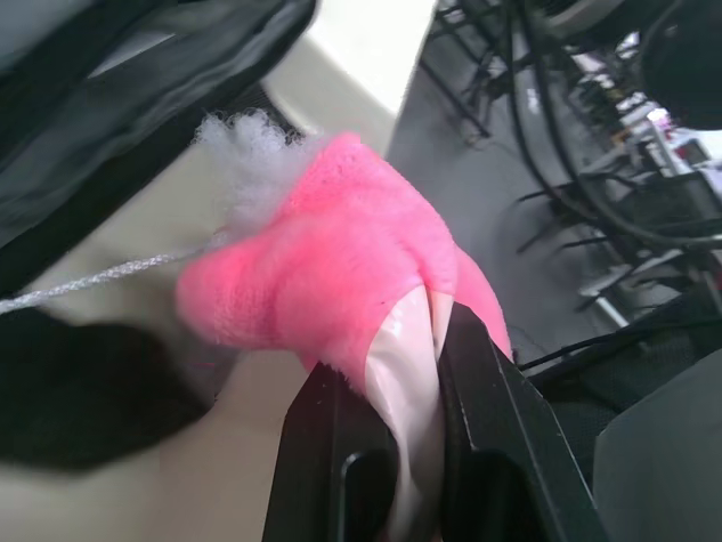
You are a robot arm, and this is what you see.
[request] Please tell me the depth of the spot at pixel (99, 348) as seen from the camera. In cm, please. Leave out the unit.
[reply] 10.9
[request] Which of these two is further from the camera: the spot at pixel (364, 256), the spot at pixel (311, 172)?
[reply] spot at pixel (311, 172)
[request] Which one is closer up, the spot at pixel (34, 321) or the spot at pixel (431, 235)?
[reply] spot at pixel (431, 235)
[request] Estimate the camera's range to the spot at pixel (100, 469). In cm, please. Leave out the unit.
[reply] 10.1
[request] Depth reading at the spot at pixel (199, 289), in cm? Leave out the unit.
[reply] 8.1
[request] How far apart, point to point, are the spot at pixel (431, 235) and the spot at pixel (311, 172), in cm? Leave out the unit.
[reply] 2.8
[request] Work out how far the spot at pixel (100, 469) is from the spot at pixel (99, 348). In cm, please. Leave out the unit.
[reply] 2.8
